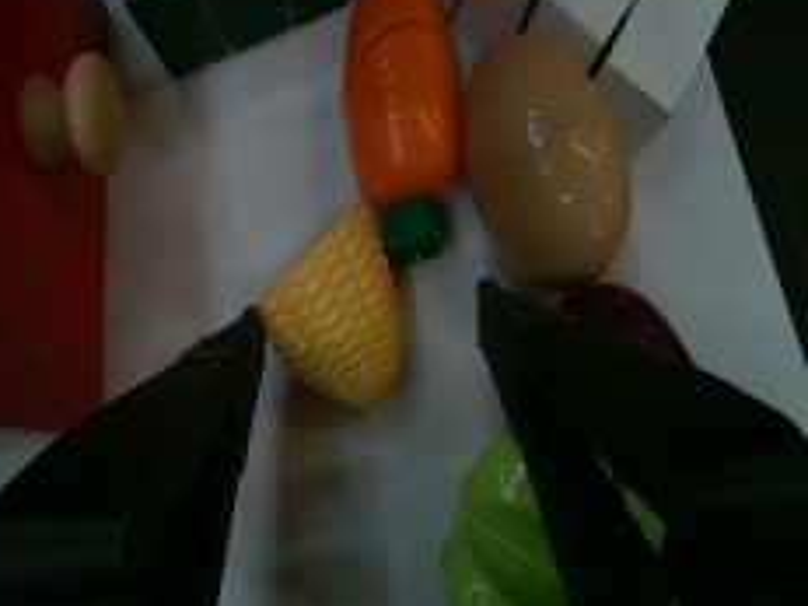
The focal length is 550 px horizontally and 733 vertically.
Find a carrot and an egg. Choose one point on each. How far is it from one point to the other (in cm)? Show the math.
Carrot: at (400, 82), depth ~ 14.6 cm
Egg: at (554, 162), depth ~ 13.5 cm
Difference in the image plane ~ 4.1 cm
Depth difference = 14.6 - 13.5 = 1.1 cm
Total distance = sqrt(difference in the image plane**2 + depth difference**2) = sqrt(4.1**2 + 1.1**2) = 4.2 cm
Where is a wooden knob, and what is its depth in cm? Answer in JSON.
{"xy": [68, 117], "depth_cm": 12.5}
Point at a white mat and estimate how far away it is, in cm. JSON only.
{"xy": [173, 274], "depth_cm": 17.3}
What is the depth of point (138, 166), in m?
0.180
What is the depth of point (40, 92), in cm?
12.9
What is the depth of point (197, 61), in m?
0.182
